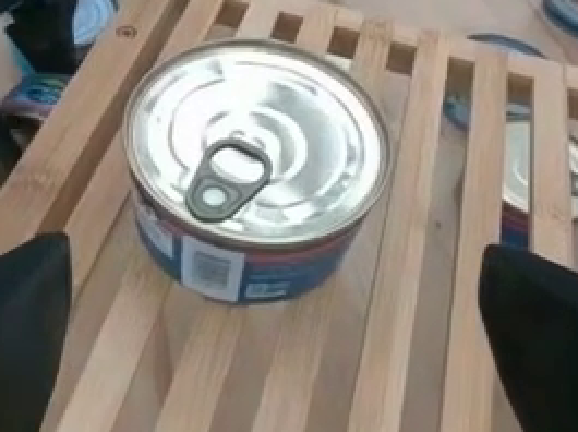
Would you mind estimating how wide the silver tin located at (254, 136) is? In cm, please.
Around 8.5 cm.
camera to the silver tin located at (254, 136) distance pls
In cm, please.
Around 23.1 cm.
